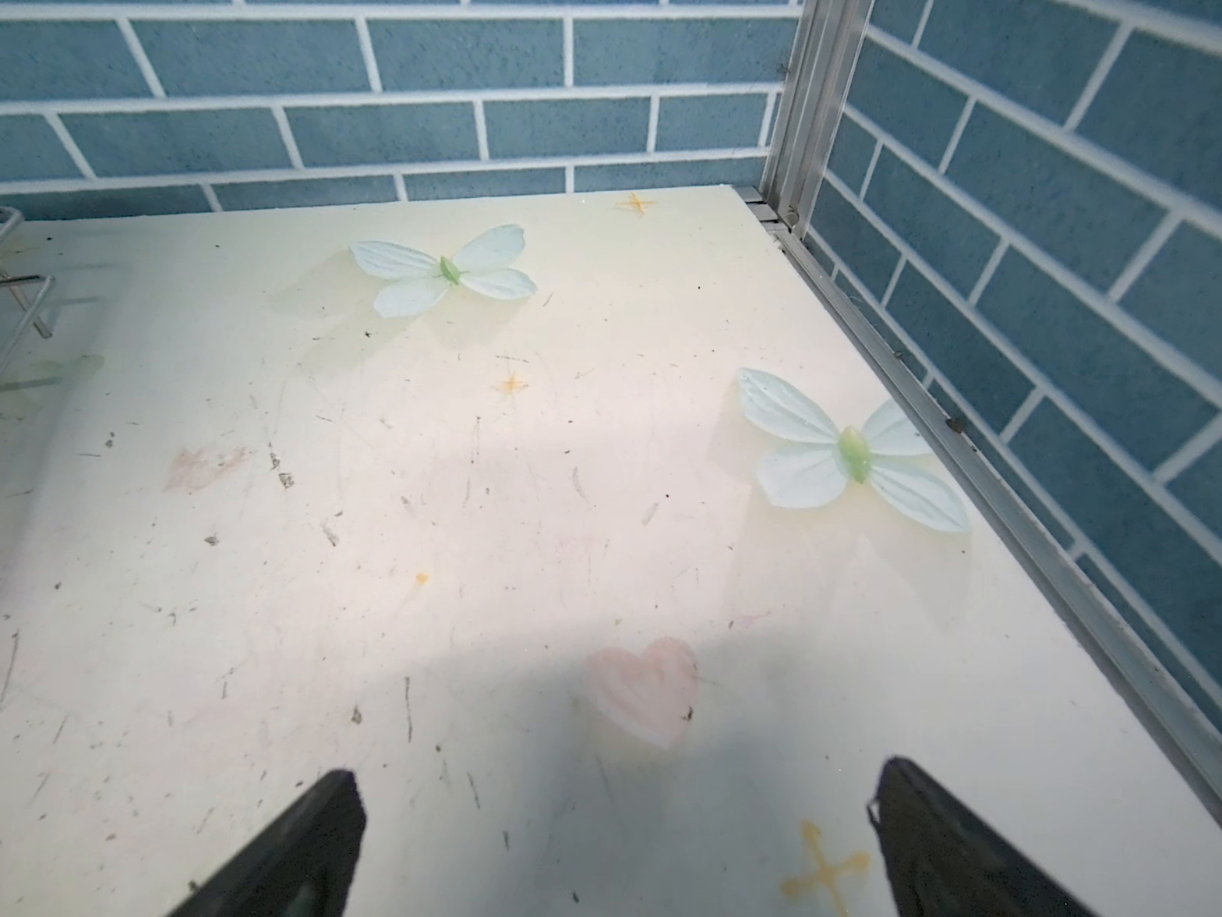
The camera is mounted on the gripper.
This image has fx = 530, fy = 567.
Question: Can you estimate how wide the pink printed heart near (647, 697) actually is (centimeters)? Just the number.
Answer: 3.7

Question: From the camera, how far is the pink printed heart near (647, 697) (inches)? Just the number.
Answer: 6.6

